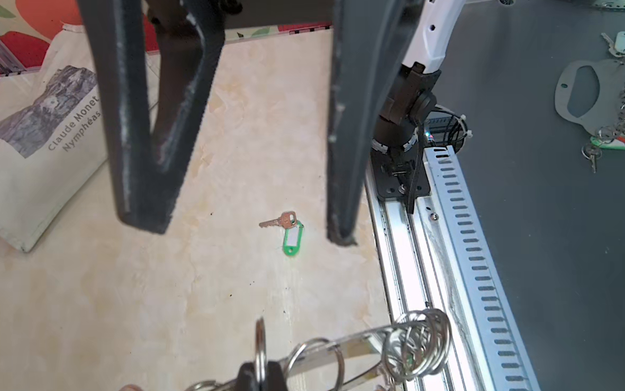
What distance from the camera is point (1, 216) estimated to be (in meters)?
0.45

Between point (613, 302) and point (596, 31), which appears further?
point (596, 31)

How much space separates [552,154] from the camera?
21.22 inches

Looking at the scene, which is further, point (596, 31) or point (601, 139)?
point (596, 31)

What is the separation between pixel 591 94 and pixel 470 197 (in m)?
0.25

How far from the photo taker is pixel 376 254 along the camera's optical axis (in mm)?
479

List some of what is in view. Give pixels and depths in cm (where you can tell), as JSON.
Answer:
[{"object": "keyring", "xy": [358, 344]}, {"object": "loose key", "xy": [275, 222], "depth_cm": 50.0}]

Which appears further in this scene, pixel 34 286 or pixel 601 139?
pixel 601 139

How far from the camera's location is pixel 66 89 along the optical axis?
511 millimetres

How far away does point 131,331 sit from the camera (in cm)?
43.5

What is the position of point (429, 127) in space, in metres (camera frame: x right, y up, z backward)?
(0.169, 0.097, -0.561)

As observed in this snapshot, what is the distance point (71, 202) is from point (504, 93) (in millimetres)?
694

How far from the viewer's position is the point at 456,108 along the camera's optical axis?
1.895ft

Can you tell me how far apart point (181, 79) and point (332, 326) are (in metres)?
0.39

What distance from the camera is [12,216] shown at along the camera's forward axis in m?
0.45

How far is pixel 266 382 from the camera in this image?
8.4cm

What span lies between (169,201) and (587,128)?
62.7cm

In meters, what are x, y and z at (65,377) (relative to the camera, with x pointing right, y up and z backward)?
(-0.308, -0.211, -0.411)
